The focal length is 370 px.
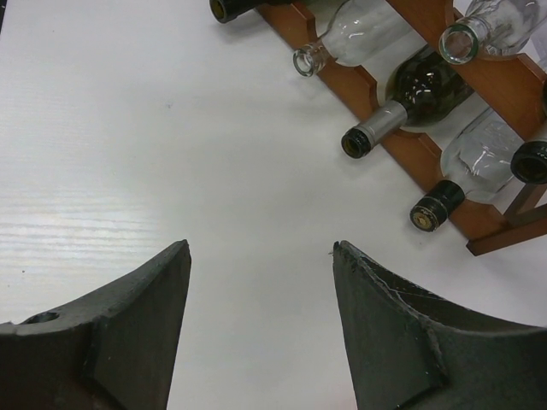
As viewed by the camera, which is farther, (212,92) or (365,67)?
(365,67)

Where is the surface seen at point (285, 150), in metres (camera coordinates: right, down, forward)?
(0.012, -0.053, 0.360)

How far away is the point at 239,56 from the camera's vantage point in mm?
387

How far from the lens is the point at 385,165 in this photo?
1.289 ft

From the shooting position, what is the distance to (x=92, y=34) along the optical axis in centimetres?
34.3

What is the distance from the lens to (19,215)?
0.264m

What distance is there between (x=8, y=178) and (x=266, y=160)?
0.209 m

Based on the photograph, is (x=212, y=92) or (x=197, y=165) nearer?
(x=197, y=165)

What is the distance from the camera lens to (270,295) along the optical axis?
0.301 metres

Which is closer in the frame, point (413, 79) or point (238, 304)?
point (238, 304)

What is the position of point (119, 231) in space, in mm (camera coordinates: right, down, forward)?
(-119, 21, 282)

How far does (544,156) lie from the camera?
236mm

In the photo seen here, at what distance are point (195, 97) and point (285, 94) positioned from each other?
0.096 metres

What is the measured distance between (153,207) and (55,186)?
75 mm

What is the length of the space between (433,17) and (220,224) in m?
0.235

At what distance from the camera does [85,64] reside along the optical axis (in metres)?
0.328

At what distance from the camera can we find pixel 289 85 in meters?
0.393
